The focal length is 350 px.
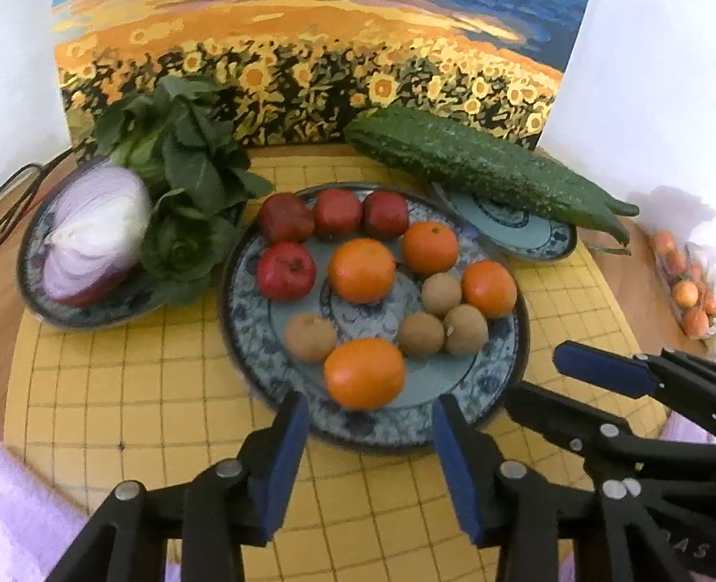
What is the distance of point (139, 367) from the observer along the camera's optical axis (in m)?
0.155

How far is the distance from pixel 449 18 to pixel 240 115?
19.9 centimetres

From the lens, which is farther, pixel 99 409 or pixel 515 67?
pixel 515 67

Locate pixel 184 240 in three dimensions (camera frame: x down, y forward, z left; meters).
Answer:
(-0.027, 0.163, 0.089)

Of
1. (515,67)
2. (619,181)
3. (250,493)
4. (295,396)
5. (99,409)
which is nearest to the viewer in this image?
(250,493)

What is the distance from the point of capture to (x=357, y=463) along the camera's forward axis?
0.494ft

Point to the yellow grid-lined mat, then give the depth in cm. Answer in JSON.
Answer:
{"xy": [114, 379], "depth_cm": 14.8}

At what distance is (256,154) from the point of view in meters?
0.275

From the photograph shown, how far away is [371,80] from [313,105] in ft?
0.179

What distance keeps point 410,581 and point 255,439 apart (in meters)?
0.109

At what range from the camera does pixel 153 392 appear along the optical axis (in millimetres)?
150

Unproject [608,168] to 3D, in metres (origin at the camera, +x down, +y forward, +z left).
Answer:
(-0.166, 0.352, -0.324)

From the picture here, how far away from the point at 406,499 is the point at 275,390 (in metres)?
0.081

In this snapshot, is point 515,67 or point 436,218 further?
point 515,67

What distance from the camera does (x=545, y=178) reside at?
0.797 feet

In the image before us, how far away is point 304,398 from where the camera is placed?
113 mm

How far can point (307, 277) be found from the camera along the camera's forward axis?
0.174 meters

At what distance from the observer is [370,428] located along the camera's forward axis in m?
0.150
